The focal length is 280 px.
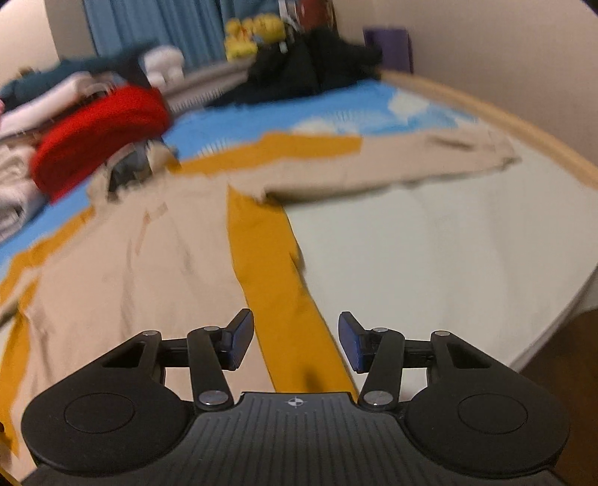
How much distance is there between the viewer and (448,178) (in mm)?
426

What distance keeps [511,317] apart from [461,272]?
84mm

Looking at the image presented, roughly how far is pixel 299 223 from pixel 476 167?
1.184ft

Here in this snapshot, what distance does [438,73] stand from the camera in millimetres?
998

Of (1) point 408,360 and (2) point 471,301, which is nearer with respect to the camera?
(1) point 408,360

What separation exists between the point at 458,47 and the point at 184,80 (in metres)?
1.30

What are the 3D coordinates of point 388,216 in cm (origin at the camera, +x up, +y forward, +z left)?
(5.0, 38.2, -13.0)

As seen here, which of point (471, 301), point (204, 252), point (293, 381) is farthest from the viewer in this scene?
point (204, 252)

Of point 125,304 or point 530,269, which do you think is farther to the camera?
point 125,304

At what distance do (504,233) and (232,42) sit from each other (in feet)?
5.24

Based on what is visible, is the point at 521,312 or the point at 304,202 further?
the point at 304,202

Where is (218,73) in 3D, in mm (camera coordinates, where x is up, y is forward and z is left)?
(909, 1179, 404)

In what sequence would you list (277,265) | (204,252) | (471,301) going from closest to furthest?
(471,301) → (277,265) → (204,252)

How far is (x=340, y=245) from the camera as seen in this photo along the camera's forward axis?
1.178 feet

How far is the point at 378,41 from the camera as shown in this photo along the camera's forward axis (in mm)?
1047

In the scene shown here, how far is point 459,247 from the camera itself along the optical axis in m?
0.32

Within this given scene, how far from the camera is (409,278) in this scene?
300 mm

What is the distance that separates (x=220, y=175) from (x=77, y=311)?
36.7 centimetres

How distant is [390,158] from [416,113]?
0.29m

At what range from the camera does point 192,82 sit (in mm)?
1166

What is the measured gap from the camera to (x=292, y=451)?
4.2 centimetres

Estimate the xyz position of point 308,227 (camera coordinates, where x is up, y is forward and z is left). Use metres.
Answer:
(0.033, 0.393, -0.015)

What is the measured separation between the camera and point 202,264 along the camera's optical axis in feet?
1.21
